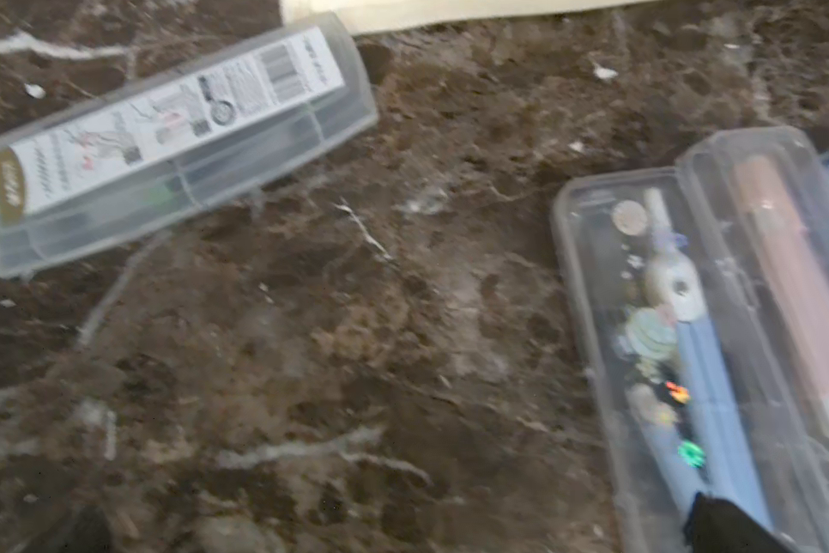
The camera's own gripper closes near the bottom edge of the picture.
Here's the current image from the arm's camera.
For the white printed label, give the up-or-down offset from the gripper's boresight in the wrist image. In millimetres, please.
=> up 29 mm
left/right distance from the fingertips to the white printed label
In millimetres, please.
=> left 73 mm
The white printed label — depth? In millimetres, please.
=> 182 mm
